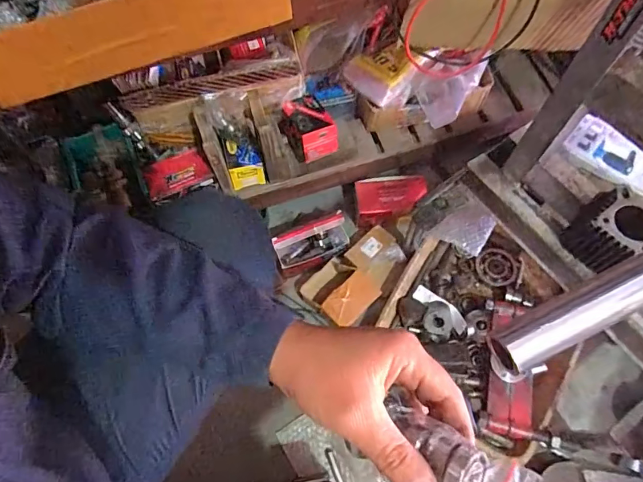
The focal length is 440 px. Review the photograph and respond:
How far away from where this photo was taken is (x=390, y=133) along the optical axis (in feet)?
2.61

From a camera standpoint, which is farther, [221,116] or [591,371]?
[591,371]

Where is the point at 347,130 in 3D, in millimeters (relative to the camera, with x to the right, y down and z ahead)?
(44, -186, 734)

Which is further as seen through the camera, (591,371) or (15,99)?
(591,371)

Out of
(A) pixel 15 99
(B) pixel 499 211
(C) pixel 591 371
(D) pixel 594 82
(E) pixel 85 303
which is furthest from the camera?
(C) pixel 591 371

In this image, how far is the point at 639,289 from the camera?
0.24m

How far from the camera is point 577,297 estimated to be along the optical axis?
0.24 m

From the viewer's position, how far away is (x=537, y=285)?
2.489 feet

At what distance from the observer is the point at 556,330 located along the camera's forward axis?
234 millimetres

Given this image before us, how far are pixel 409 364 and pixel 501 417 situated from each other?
1.500 feet

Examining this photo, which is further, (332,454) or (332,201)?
(332,201)

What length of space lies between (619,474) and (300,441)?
1.548ft

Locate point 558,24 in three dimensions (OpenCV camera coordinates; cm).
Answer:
(24.8, -22.6, 46.1)

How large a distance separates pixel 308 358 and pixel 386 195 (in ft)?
1.80

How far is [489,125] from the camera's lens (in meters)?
0.78

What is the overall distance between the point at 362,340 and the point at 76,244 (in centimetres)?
22.3

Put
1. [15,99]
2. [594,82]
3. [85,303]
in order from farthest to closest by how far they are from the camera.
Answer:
[594,82]
[15,99]
[85,303]

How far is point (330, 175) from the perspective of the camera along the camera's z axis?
744 millimetres

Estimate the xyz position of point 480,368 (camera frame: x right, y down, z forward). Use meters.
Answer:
(0.255, 0.205, 0.703)

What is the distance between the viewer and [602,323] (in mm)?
234

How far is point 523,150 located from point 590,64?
0.14m

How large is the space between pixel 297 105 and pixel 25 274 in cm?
49.3

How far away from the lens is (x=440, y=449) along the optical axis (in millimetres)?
258
